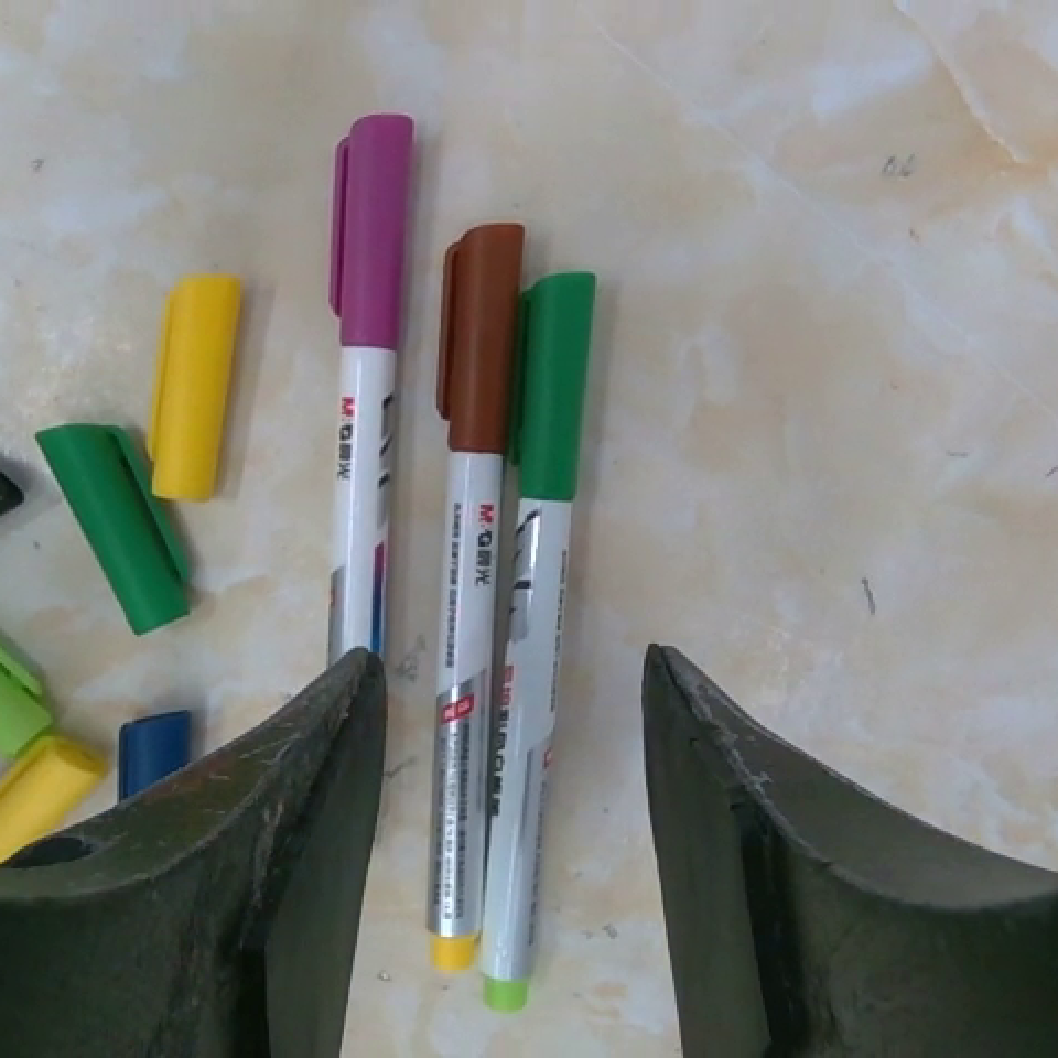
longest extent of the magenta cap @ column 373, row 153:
4 cm
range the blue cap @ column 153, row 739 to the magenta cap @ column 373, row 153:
12 cm
